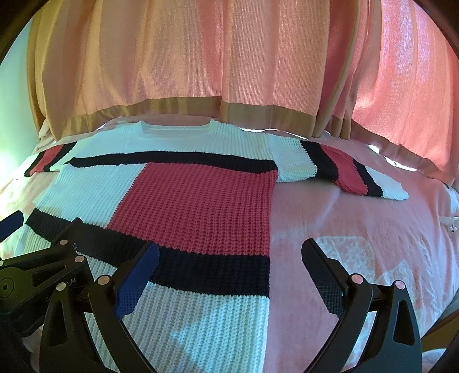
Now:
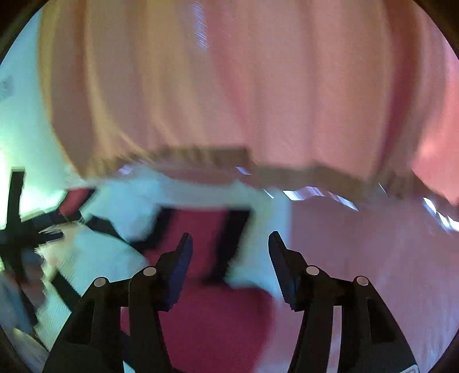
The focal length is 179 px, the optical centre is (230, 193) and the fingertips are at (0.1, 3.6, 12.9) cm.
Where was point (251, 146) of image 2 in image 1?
[221, 93]
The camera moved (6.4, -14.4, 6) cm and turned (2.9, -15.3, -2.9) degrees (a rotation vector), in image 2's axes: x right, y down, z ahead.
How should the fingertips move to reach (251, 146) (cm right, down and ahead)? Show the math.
Match in image 1: (221, 93)
Lens distortion: too large to triangulate
Depth by eye ≈ 33.9 cm
Right of the camera ≈ 4.1 cm
Down from the camera ≈ -9.3 cm
Offset = (right, down, depth) - fingertips = (4.1, -9.3, 33.9) - (0.1, 3.6, 12.9) = (4.0, -12.9, 21.0) cm
Would closing now pinch that exact spot? no
